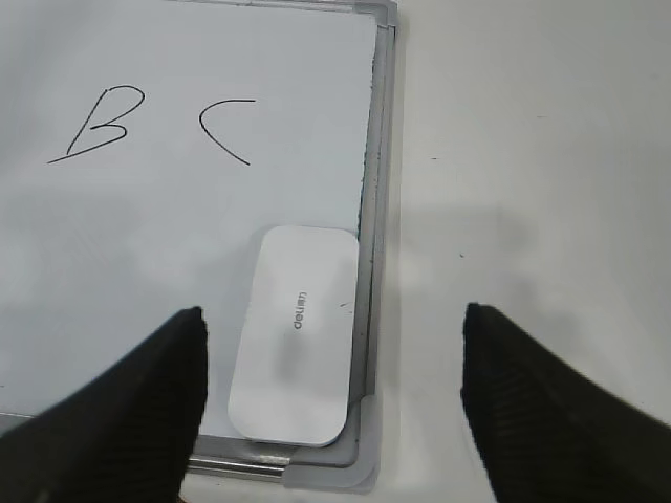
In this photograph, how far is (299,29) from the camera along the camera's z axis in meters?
0.50

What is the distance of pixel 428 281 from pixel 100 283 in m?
0.22

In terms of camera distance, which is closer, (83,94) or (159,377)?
(159,377)

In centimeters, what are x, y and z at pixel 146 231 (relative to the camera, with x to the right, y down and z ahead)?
(-13.4, -0.1, 36.2)

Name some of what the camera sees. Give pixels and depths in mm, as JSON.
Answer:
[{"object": "white rounded plastic eraser", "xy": [296, 333], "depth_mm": 287}]

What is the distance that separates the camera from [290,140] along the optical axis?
0.41m

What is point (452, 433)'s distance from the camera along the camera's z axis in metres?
0.30

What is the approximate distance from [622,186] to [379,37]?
253 millimetres

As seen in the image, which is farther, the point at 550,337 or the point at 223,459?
the point at 550,337

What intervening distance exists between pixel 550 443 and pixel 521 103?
0.42 metres

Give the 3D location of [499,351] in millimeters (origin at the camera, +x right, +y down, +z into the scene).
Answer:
(31, 23, 99)

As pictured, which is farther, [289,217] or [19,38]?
[19,38]

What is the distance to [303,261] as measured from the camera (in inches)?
12.51

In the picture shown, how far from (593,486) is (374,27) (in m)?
0.49

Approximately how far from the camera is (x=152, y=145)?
0.41 m

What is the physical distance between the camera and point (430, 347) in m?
0.33

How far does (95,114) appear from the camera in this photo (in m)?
0.42

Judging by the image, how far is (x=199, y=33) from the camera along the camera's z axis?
0.49 meters
